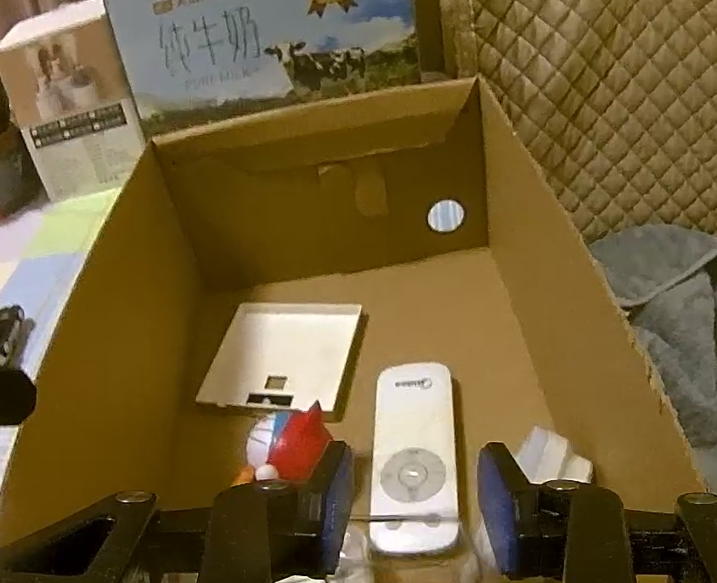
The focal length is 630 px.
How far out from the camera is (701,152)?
2.241 feet

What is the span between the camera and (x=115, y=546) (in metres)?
0.075

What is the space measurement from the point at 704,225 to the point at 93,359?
737mm

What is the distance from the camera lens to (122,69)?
550mm

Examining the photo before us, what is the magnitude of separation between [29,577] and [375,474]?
0.252m

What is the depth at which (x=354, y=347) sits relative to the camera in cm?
39.3

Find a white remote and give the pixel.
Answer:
(416, 449)

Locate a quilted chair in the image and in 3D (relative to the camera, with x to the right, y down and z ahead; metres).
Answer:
(619, 56), at (0.286, -0.265, 0.635)

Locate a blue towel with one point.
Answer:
(704, 328)

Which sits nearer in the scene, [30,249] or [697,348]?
[30,249]

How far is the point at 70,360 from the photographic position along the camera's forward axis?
0.824 ft

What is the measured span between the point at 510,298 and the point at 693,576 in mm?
340

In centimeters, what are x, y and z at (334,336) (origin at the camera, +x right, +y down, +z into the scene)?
(-1.5, 2.8, 39.8)

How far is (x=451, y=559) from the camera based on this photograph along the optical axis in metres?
0.270

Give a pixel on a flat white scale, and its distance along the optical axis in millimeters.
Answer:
(284,349), 397 millimeters

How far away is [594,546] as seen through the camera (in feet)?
0.240

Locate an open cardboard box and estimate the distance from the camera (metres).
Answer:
(94, 304), 0.282 metres

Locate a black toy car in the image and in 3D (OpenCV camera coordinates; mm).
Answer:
[4,328], at (-280, 27, 448)

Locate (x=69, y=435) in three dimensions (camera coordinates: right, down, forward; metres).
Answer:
(-0.118, 0.057, 0.236)

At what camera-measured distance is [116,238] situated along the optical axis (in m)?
0.317

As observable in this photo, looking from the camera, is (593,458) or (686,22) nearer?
(593,458)

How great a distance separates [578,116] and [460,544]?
1.790ft

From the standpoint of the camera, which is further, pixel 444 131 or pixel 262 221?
pixel 262 221
